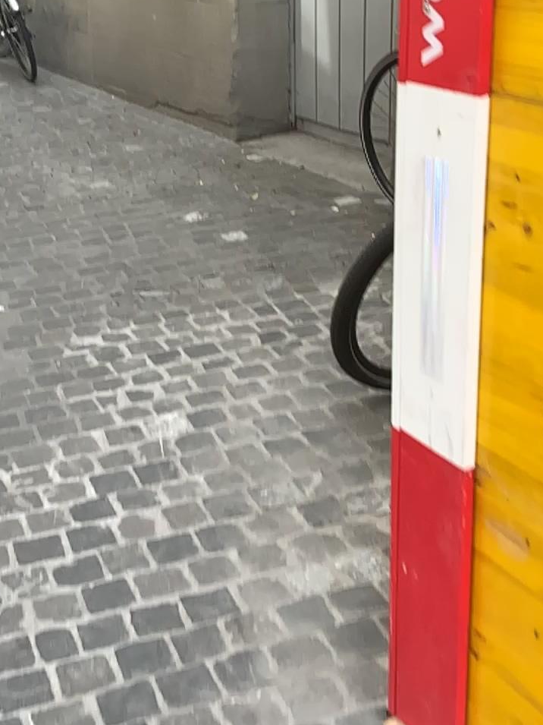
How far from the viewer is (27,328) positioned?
3863mm

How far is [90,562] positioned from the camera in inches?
103

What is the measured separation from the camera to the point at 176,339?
3.72 m

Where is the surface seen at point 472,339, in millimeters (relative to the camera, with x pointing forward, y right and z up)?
(1581, 255, 30)

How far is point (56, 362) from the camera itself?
3.59 metres

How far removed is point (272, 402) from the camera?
330 centimetres

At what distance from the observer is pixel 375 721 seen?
7.09ft

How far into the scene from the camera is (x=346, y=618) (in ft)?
7.96

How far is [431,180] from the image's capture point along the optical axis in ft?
5.09

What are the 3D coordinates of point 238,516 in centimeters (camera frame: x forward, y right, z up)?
(277, -8, -35)

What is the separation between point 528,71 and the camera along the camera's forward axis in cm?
138

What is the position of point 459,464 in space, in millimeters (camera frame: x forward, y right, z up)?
(1651, 249, -134)
